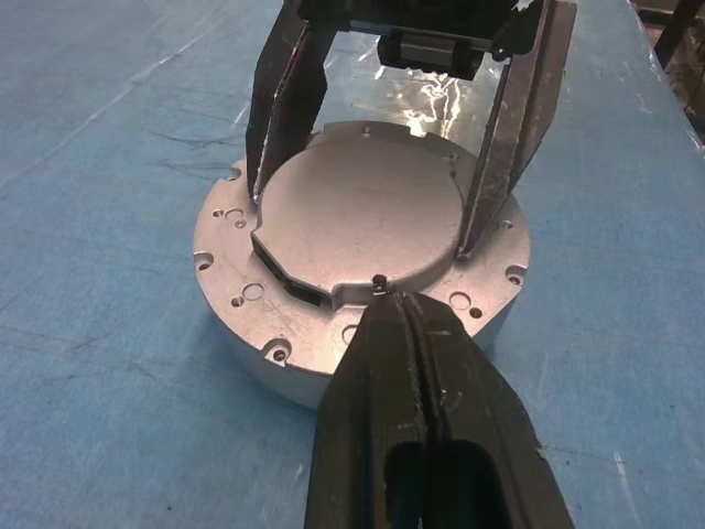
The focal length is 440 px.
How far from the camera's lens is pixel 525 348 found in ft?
0.447

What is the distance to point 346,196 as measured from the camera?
120 mm

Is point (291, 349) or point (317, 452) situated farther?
point (291, 349)

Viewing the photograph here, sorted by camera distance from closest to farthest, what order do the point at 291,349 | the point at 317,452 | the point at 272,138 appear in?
the point at 317,452
the point at 291,349
the point at 272,138

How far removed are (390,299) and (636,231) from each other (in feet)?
0.410

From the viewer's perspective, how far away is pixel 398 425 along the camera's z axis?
60 millimetres

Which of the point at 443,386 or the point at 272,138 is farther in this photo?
the point at 272,138

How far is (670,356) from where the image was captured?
0.134 metres

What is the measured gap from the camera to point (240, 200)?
0.130 metres

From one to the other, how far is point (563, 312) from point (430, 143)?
7.1cm

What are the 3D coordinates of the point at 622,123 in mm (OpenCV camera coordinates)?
(136, -74, 216)

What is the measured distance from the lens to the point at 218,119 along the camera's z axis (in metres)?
0.220

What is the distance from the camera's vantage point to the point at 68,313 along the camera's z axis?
0.478ft

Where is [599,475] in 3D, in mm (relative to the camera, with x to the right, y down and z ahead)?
(65, 54, 113)

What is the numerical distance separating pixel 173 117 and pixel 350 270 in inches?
6.59

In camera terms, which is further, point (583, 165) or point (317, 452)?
point (583, 165)

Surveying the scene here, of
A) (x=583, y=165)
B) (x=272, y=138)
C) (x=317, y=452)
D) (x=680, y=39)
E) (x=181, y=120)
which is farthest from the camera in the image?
(x=680, y=39)

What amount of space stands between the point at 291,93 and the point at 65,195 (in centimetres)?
11.9

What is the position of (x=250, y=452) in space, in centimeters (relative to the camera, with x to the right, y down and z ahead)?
(-2.8, 5.0, 11.7)

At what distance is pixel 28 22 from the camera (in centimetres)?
29.3

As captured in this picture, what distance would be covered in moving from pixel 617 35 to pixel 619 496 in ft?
0.967

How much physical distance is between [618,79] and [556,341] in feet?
0.625

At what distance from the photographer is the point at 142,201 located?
181 millimetres
